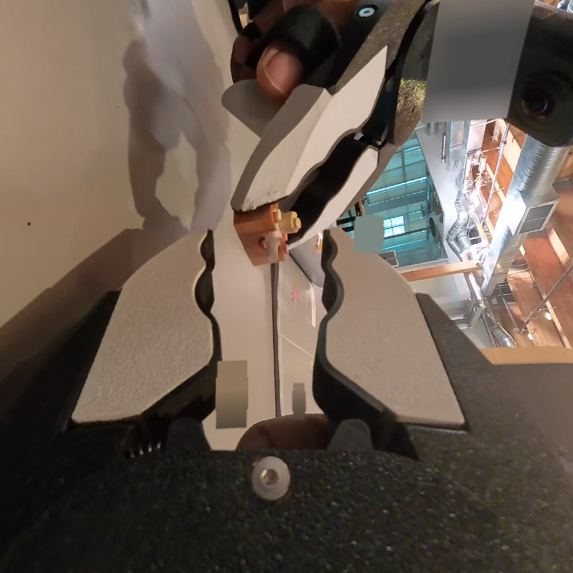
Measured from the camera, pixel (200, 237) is 11.3 centimetres away.
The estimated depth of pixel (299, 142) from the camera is 12.1 centimetres.
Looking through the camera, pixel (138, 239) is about 13.7 centimetres away.
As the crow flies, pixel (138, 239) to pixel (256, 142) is 22.4 centimetres.
